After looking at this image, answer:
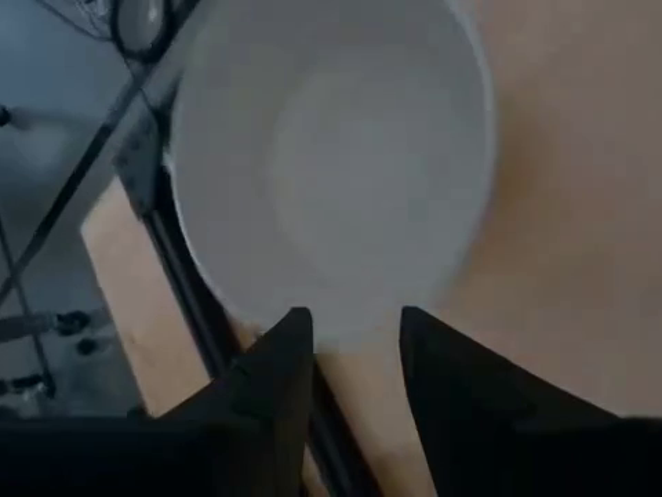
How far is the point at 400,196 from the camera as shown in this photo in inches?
9.42

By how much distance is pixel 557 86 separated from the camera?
0.643 feet

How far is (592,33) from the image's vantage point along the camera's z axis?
0.188 meters

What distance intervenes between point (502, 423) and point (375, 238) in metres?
0.189

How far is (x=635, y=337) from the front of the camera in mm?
185

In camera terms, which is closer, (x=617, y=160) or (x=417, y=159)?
(x=617, y=160)

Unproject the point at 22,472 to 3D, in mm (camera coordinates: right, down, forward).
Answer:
(-25, 18, 35)

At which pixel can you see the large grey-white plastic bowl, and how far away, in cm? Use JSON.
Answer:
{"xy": [331, 145], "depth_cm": 26.1}

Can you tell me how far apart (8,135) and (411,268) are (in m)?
2.667

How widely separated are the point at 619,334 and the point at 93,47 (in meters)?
2.067

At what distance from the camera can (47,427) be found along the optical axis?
34 mm

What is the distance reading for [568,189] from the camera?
0.195 m

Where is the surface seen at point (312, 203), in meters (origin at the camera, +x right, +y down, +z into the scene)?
(-0.011, -0.027, 0.270)

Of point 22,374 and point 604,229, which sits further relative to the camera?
point 22,374

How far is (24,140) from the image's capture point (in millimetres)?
2129

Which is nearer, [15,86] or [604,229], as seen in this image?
[604,229]

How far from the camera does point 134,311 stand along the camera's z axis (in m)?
0.376

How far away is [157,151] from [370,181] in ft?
0.535
